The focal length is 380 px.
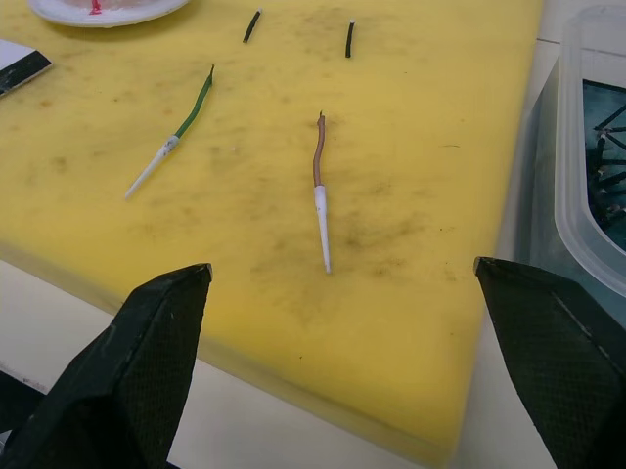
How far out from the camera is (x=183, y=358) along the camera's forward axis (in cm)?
8.2

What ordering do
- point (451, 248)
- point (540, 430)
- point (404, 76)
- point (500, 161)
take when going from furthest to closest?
point (404, 76)
point (500, 161)
point (451, 248)
point (540, 430)

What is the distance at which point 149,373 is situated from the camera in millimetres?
66

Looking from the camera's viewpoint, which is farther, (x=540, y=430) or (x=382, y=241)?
(x=382, y=241)

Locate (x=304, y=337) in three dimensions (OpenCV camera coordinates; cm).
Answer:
(-0.2, 3.7, 13.4)

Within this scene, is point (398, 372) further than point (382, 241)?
No

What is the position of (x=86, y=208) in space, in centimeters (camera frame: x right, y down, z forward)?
(-10.1, -1.1, 17.2)

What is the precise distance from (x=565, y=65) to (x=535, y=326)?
0.564ft

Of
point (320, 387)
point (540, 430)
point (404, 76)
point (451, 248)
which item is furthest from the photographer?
point (404, 76)

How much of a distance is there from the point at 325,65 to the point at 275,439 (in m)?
0.213

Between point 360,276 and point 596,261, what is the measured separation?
7.6 cm

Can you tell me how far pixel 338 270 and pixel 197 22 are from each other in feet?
0.774

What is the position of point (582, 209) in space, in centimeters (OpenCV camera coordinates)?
(8.6, -0.7, 12.0)

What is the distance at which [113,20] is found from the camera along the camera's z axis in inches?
10.10

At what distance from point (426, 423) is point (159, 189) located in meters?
0.147

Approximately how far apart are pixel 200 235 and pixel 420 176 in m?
0.105

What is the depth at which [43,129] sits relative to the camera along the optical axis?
0.675ft

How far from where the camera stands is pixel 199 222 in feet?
0.550

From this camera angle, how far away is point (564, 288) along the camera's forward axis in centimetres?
7.4

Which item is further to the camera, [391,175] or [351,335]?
[391,175]

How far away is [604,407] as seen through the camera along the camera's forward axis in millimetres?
60

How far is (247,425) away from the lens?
0.125m

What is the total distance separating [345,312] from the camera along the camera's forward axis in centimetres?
14.0
